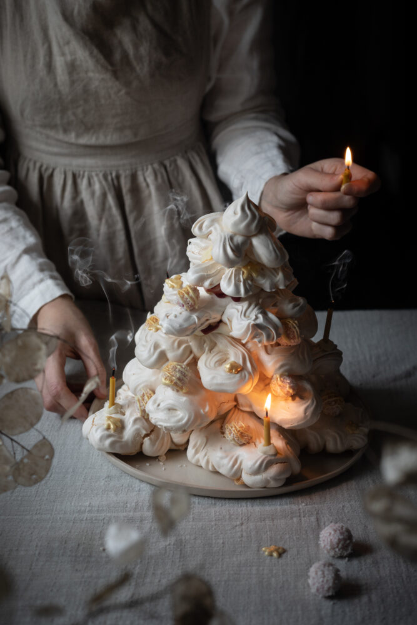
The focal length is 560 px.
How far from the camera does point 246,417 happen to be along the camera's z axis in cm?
82

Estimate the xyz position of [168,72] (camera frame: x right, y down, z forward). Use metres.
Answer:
(-0.08, -0.50, 1.17)

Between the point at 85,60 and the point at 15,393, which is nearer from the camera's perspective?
the point at 15,393

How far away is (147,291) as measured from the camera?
1.35 metres

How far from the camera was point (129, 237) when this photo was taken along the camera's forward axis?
1.32 metres

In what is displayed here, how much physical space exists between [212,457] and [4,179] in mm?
746

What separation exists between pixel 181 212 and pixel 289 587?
91 cm

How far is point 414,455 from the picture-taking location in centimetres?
51

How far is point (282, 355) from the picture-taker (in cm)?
77

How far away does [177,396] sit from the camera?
2.49ft

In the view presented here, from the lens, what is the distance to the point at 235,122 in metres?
1.37

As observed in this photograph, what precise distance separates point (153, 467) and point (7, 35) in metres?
0.88

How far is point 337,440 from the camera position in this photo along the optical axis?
2.72 ft

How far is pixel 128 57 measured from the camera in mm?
1131

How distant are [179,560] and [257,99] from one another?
108 cm

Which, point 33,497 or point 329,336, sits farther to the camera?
point 329,336

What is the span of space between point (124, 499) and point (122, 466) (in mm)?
52

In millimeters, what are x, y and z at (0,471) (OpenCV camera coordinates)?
(-197, 151, 529)

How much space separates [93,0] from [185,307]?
0.70m

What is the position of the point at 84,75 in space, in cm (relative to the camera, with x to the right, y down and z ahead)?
(-25, -48, 112)

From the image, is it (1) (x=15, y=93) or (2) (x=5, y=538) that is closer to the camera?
(2) (x=5, y=538)

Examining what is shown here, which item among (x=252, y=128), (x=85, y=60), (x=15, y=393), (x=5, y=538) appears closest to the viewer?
(x=15, y=393)

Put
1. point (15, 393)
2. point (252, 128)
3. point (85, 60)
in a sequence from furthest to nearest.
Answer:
1. point (252, 128)
2. point (85, 60)
3. point (15, 393)
